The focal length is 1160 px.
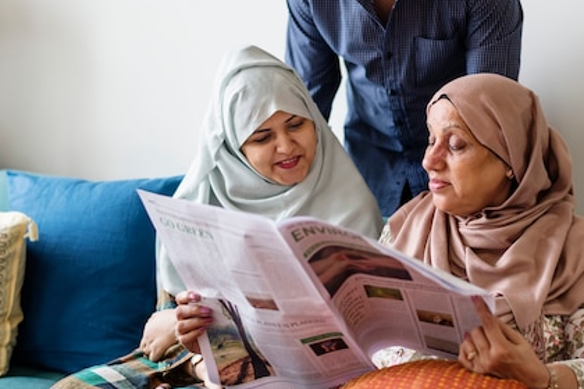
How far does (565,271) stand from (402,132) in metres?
0.77

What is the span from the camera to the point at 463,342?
174cm

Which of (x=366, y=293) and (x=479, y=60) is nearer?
(x=366, y=293)

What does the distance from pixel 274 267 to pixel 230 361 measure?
0.38m

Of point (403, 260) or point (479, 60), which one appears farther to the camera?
point (479, 60)

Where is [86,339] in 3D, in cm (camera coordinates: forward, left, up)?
(289, 51, -36)

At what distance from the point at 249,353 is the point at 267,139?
1.83 feet

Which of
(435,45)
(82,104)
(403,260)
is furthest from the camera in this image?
(82,104)

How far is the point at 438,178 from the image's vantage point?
2.12m

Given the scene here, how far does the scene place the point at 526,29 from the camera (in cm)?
290

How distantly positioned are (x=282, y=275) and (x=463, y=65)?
1.07m

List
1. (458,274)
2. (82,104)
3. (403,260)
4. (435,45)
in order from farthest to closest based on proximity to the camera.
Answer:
(82,104)
(435,45)
(458,274)
(403,260)

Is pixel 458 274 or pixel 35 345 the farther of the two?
pixel 35 345

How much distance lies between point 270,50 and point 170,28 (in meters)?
0.38

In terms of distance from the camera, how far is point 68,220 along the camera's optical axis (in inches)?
117

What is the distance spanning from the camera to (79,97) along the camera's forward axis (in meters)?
3.75

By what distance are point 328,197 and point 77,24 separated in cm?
161

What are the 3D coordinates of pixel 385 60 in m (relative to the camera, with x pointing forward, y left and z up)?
(2.64, -0.21, 0.31)

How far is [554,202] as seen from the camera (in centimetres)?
212

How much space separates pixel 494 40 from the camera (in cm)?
250

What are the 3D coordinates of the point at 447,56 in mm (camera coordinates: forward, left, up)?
(2587, -347, 309)

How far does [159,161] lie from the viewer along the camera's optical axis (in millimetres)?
3611

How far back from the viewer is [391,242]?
2273mm
